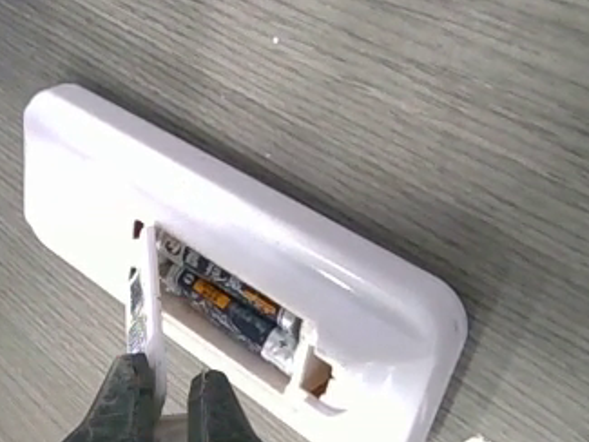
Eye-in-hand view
What is the depth value of the point at (x=240, y=48) in inches?
Answer:
About 7.0 inches.
How far does the point at (x=285, y=381) sit from the point at (x=569, y=53) in inches?
Answer:
About 3.4 inches.
Between the point at (x=86, y=127) and the point at (x=80, y=156), what's the distance in inches?
Answer:
About 0.3 inches.
What distance is the point at (x=80, y=156) from the camera at in inches?
Answer:
About 7.7 inches.
